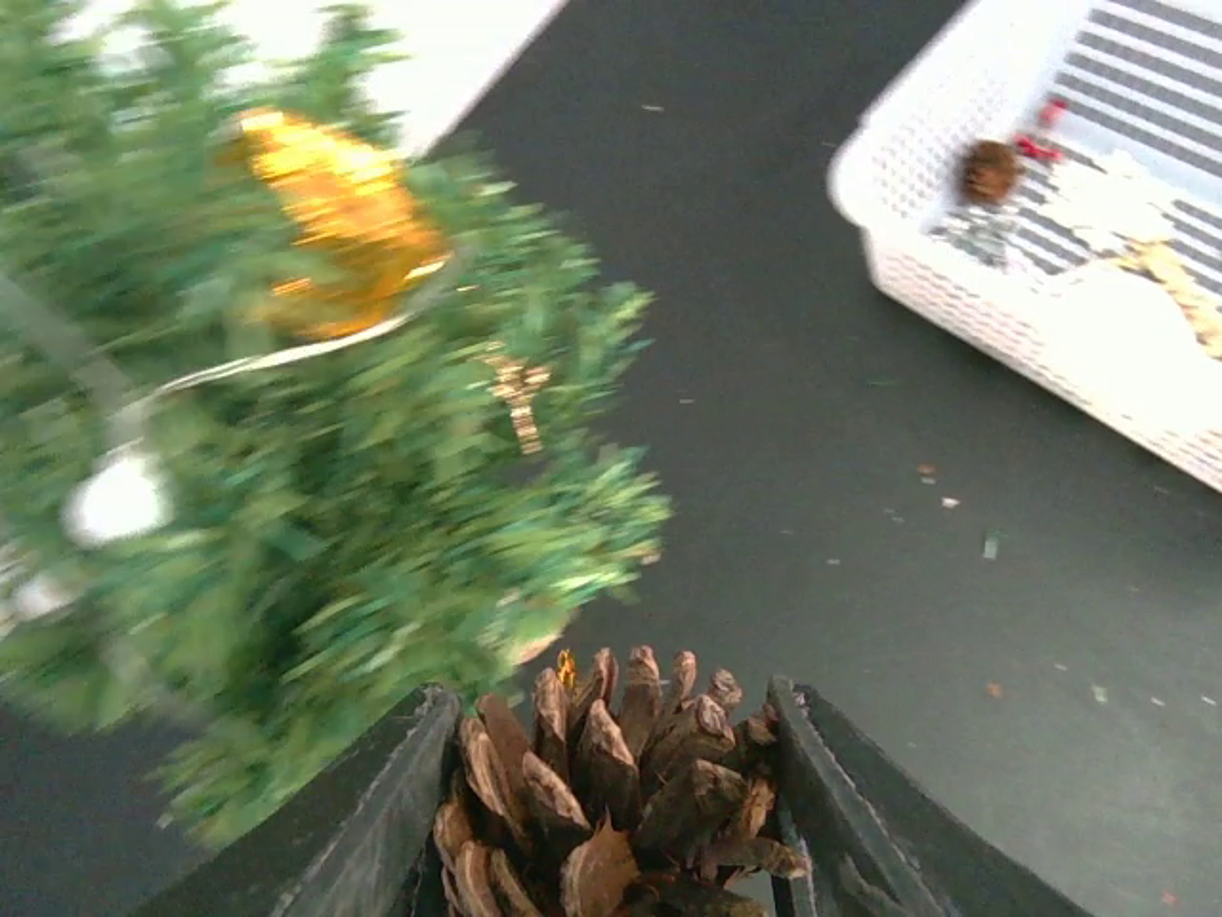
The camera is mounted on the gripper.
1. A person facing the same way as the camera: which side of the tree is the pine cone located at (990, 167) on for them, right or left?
right
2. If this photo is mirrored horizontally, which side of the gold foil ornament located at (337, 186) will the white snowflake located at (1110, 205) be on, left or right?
left
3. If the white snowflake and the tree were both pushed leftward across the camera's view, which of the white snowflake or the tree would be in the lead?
the tree
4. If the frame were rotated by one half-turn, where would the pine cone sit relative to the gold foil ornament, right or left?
left
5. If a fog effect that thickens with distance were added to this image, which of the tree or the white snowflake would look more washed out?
the white snowflake
